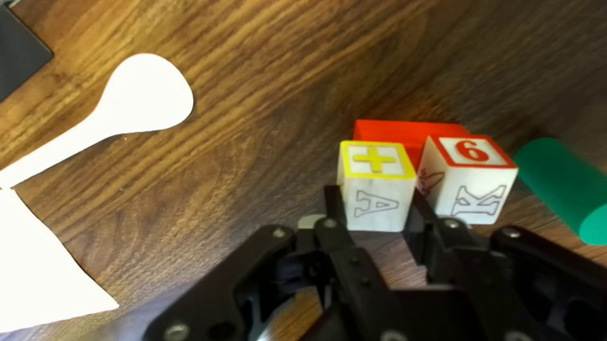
The picture puts the spot at pixel (91, 226) at a depth of 235 mm.
The distance of the spot at pixel (59, 221) from the red rectangular block near (408, 130) is about 230 mm.
Relative to the camera, the spot at pixel (546, 50) sits at a depth of 174 mm.
